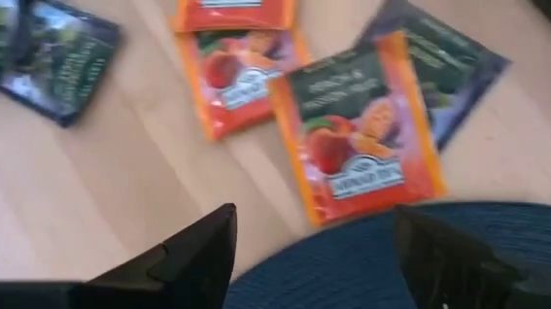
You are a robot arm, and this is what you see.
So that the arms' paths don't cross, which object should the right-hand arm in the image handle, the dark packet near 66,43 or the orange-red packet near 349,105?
the orange-red packet
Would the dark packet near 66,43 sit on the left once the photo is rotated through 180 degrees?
no
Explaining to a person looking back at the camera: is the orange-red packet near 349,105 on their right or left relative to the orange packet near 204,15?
left
